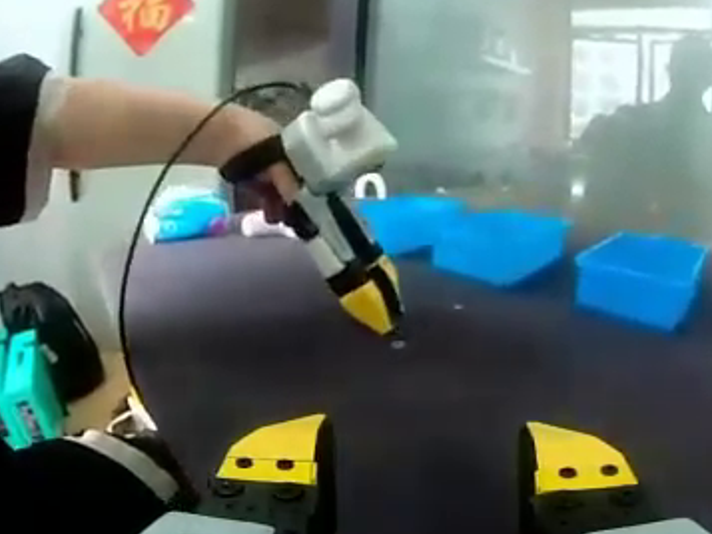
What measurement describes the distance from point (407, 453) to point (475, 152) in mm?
738

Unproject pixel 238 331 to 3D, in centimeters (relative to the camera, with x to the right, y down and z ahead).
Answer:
(-10.5, 5.8, 36.4)

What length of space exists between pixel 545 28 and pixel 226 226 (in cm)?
67.0

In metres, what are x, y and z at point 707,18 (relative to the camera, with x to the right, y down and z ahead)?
(0.533, -0.387, 0.402)

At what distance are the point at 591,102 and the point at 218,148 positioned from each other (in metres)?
0.620

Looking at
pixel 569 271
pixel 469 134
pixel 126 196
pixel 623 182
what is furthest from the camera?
pixel 126 196

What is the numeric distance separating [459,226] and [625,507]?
50.0 centimetres

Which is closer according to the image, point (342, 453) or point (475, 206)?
point (342, 453)

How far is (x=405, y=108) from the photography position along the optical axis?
949 mm

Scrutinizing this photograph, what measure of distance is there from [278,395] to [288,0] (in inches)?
59.64

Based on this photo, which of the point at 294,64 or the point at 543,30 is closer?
the point at 543,30

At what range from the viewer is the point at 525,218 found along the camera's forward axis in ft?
1.828

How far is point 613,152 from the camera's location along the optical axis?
0.606 metres

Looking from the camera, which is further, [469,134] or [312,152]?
[469,134]

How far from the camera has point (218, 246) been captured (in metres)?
0.626

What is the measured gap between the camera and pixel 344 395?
0.273 m

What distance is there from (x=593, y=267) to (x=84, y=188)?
5.972 feet

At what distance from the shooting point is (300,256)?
56.8cm

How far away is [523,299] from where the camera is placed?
0.406 metres

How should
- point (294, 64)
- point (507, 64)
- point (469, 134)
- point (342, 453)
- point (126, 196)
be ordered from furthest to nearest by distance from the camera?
point (126, 196)
point (294, 64)
point (469, 134)
point (507, 64)
point (342, 453)

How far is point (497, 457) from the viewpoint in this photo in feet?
0.671

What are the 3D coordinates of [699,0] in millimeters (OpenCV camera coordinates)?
(524, -421, 400)

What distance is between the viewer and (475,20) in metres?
0.741
